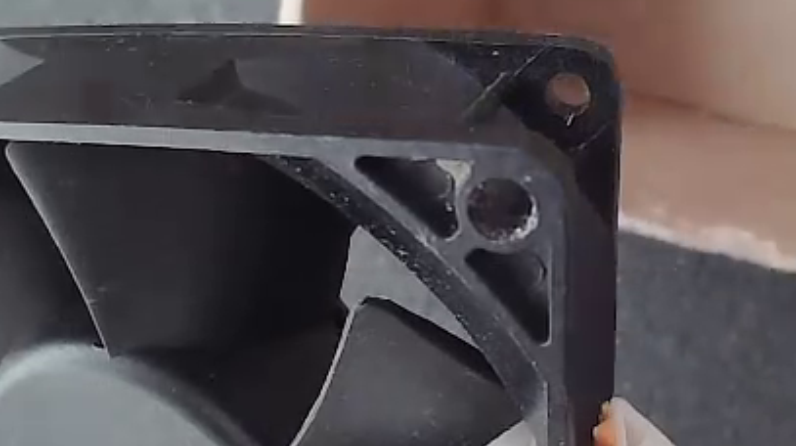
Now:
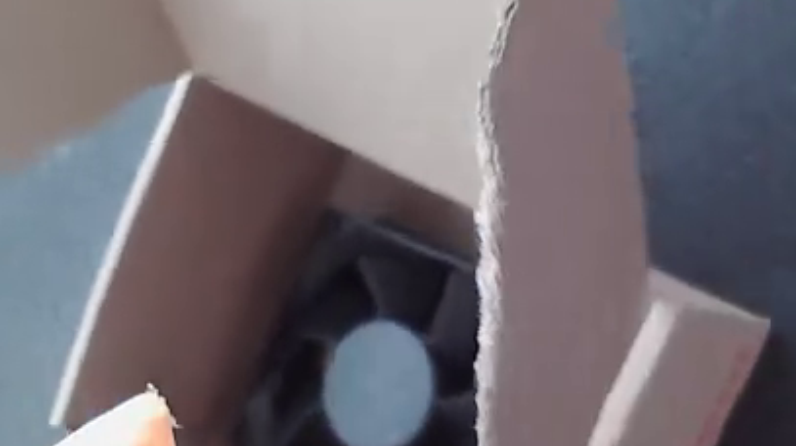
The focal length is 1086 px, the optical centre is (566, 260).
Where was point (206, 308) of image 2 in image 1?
out of view
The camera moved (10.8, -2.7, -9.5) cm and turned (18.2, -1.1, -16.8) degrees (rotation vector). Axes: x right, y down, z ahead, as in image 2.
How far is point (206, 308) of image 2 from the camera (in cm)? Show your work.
In image 1: out of view, so can't triangulate
Depth ~ 34.9 cm
